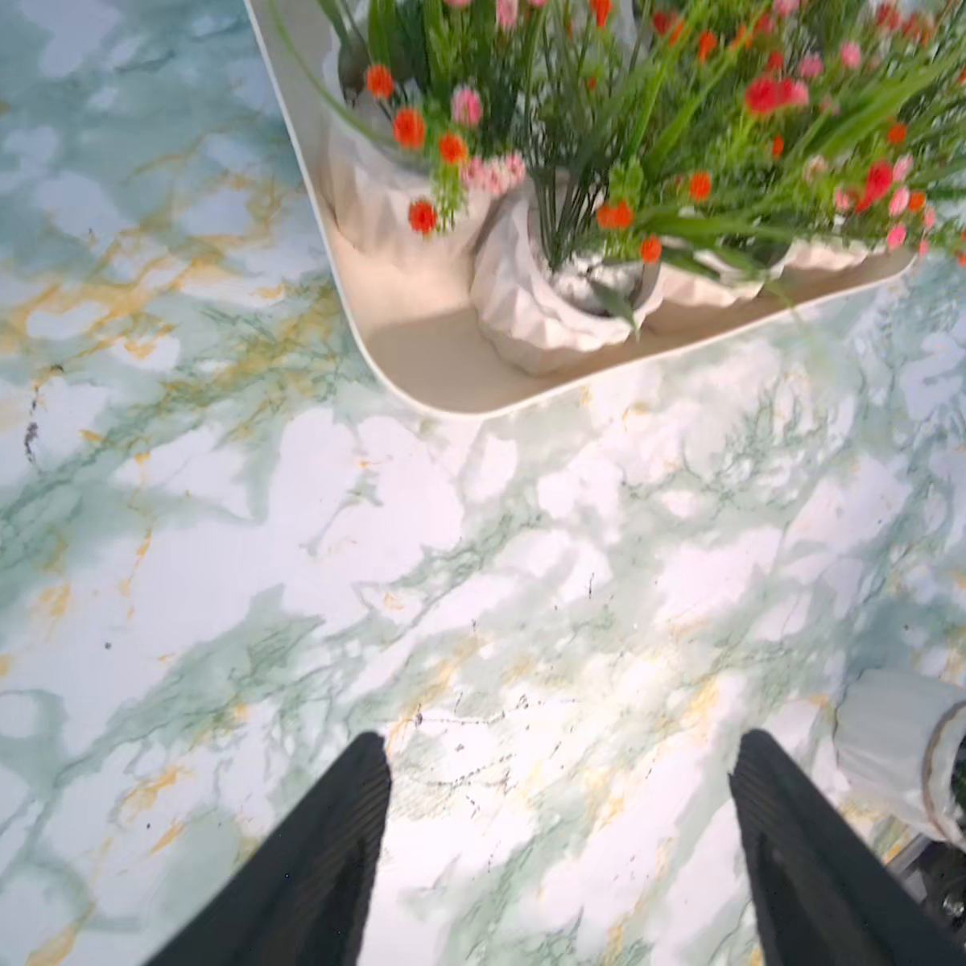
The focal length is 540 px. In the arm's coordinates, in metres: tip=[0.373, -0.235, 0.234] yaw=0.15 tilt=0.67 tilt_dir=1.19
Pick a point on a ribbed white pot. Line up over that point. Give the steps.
Ribbed white pot: pixel (905, 719)
Spot straight below the gripper: (401, 592)
Gap right in the image ≈ 0.328 m
Gap up in the image ≈ -0.091 m
Image right, in the arm's axes = (cos(yaw), sin(yaw)) = (cos(0.15), sin(0.15)) = (0.989, 0.149)
Image up, in the arm's axes = (-sin(yaw), cos(yaw)) = (-0.149, 0.989)
Move = gap right · image right + gap up · image up = 0.328 · (0.989, 0.149) + (-0.091) · (-0.149, 0.989) = (0.338, -0.041) m
Target = tip + move = (0.373, -0.235) + (0.338, -0.041) = (0.711, -0.276) m
Length of the move = √(0.338² + (-0.041)²) = 0.340 m
Lined up already (within 0.02 m)? 0.340 ≥ 0.02, so no
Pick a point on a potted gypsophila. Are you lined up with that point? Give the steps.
Potted gypsophila: pixel (427, 62)
Spot straight below the gripper: (401, 592)
Gap right in the image ≈ -0.012 m, after correcting for the viewing angle (in raw pixels, the point is right of the landing spot)
Gap up in the image ≈ 0.189 m
Image right, in the arm's axes = (cos(yaw), sin(yaw)) = (cos(0.15), sin(0.15)) = (0.989, 0.149)
Image up, in the arm's axes = (-sin(yaw), cos(yaw)) = (-0.149, 0.989)
Move = gap right · image right + gap up · image up = -0.012 · (0.989, 0.149) + 0.189 · (-0.149, 0.989) = (-0.040, 0.185) m
Target = tip + move = (0.373, -0.235) + (-0.040, 0.185) = (0.333, -0.050) m
Length of the move = √((-0.040)² + 0.185²) = 0.189 m
Lined up (within 0.02 m)? 0.189 ≥ 0.02, so no
